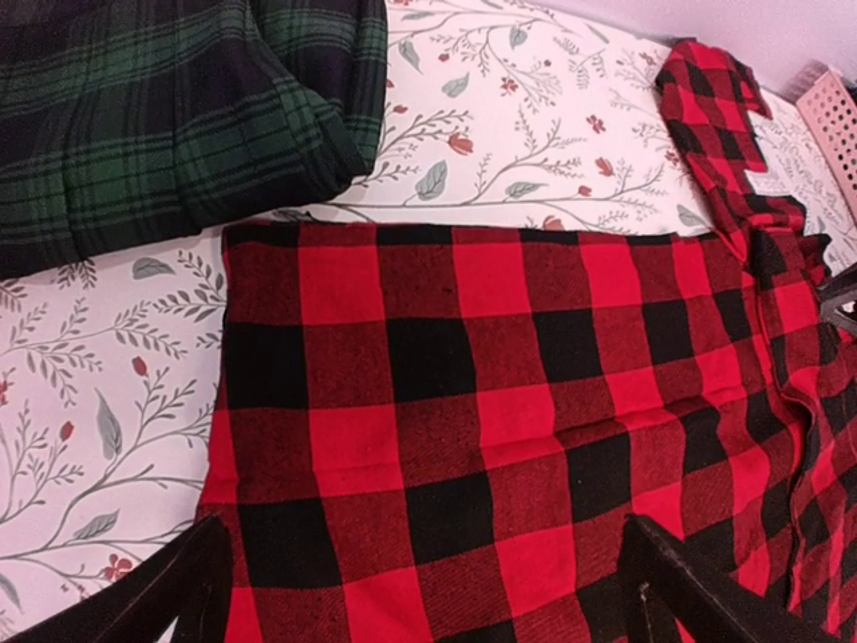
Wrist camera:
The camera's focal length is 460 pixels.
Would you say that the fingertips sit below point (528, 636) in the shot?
No.
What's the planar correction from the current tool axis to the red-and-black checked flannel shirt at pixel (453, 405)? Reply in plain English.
Move 1 centimeter to the right and 4 centimeters down.
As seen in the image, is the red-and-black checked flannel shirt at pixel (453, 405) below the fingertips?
No.
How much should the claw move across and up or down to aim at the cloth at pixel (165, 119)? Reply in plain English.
12 centimeters to the left and 9 centimeters up.
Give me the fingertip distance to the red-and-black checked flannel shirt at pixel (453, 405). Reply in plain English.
12 centimeters away.
